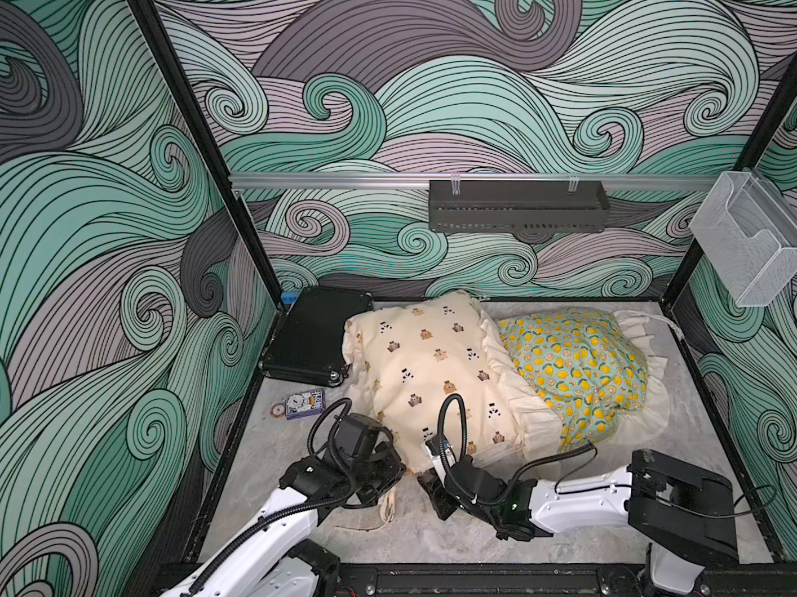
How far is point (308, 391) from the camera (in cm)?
101.7
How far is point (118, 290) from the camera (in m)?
0.688
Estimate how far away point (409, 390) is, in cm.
91.0
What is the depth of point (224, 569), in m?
0.454
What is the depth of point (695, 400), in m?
1.019
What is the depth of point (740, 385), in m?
0.977
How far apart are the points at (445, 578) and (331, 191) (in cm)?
90.2
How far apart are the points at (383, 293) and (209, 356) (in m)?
0.497
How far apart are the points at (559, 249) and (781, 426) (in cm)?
65.3
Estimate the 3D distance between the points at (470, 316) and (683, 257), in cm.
63.2
